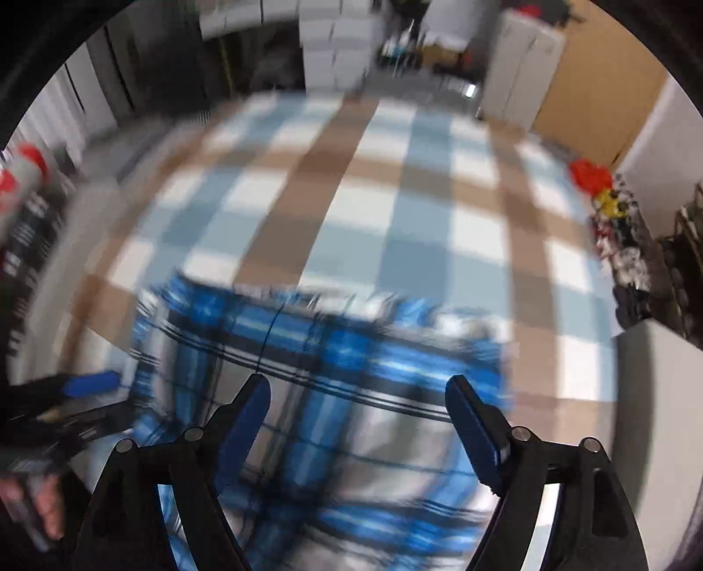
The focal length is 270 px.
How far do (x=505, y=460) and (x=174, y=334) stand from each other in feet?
0.76

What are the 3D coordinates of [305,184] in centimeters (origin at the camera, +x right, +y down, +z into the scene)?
(-5.9, -12.9, 27.0)

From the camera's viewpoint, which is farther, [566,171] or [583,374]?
[566,171]

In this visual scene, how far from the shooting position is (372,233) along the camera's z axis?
9.56 inches

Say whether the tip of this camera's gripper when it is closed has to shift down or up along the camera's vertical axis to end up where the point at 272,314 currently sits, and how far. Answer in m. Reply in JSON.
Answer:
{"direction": "up", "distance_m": 0.028}

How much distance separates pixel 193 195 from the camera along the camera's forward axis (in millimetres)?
263

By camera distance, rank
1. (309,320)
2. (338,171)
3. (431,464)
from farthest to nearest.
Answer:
(338,171) → (309,320) → (431,464)

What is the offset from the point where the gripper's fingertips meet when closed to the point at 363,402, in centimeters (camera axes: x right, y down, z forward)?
(0.2, 3.0, 4.4)

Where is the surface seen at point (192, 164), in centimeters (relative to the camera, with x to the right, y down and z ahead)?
(-23.3, -19.4, 28.9)

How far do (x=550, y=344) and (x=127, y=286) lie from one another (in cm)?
42.6

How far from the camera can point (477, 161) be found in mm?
306

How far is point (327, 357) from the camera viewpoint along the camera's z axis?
0.607 ft

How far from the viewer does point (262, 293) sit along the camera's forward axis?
0.676 ft

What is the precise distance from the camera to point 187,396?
16.6cm

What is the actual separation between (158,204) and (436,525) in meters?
0.44

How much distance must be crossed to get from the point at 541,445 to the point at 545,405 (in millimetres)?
157

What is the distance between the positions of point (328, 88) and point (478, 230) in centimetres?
127.0

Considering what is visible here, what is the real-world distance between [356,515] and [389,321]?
0.14 m

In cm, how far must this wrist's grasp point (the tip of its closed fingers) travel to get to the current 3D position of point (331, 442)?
6.7

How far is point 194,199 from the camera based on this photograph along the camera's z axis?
26.0 centimetres

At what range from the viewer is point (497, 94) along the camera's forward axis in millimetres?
797

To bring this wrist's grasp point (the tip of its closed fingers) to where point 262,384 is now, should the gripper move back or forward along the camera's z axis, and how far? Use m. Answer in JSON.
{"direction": "back", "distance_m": 0.027}

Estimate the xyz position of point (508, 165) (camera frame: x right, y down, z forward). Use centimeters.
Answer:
(21.4, -19.9, 31.0)

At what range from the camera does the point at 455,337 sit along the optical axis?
0.20 meters

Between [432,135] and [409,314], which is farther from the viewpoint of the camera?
[432,135]

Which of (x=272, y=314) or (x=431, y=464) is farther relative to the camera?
(x=272, y=314)

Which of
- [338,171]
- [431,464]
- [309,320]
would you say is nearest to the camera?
[431,464]
